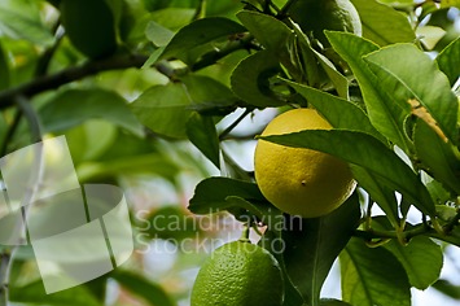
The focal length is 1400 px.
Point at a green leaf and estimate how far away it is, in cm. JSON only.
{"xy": [366, 160], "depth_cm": 80.0}
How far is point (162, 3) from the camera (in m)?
1.219
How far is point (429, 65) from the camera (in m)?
0.766
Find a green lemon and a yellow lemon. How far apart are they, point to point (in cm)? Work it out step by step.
Green lemon: at (236, 293), depth ~ 86.1 cm
Yellow lemon: at (301, 169), depth ~ 83.6 cm
Offset across the image ~ 8.4 cm
Depth offset = 86.1 - 83.6 = 2.5 cm
Total distance = sqrt(offset across the image**2 + depth offset**2) = sqrt(8.4**2 + 2.5**2) = 8.8 cm
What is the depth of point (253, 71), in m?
0.869
